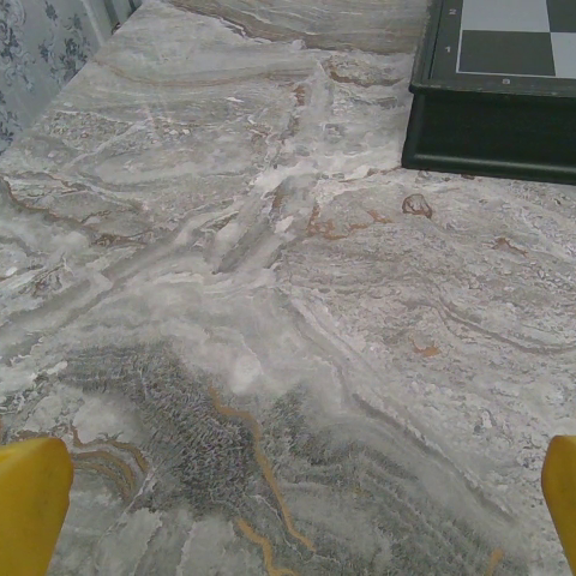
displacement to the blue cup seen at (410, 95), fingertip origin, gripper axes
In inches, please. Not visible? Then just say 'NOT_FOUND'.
NOT_FOUND
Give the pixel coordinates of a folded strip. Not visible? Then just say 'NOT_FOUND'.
NOT_FOUND
